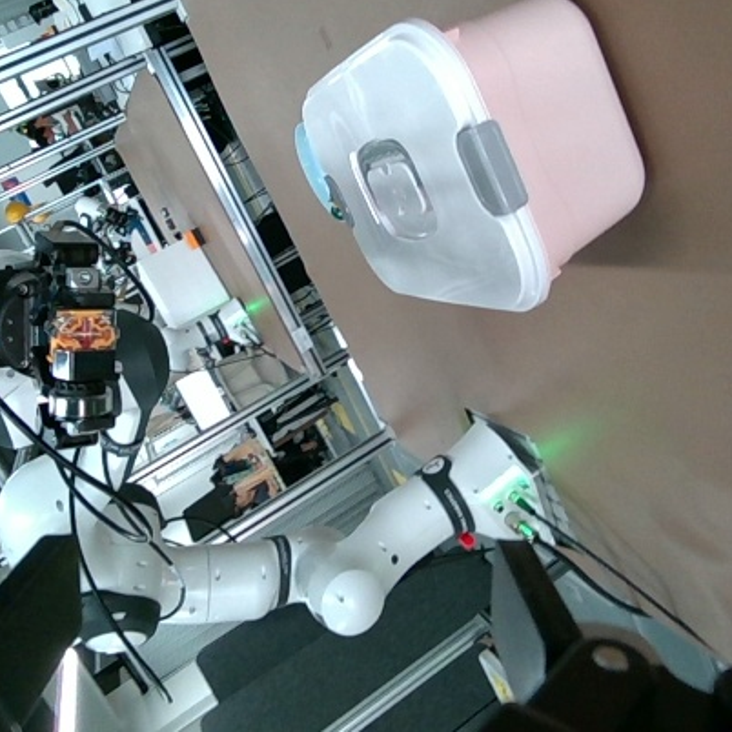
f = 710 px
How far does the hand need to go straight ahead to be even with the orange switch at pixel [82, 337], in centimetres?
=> 31.4 cm.
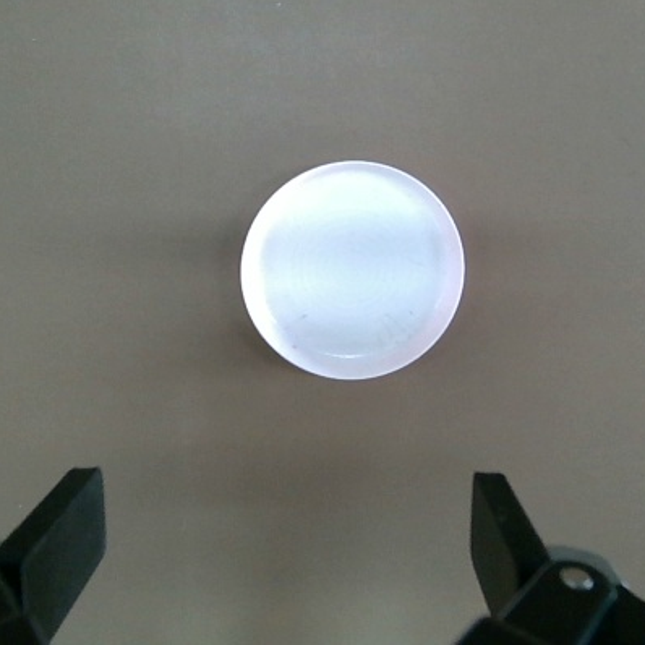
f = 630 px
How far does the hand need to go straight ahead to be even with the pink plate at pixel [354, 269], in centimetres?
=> 37.4 cm.
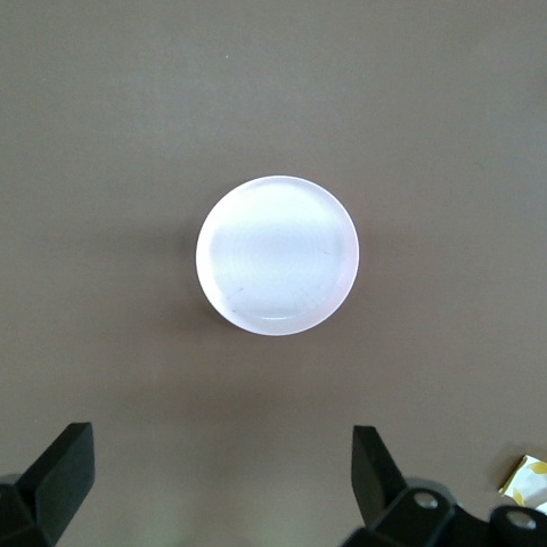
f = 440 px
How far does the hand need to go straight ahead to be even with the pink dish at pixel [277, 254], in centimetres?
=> 35.9 cm.
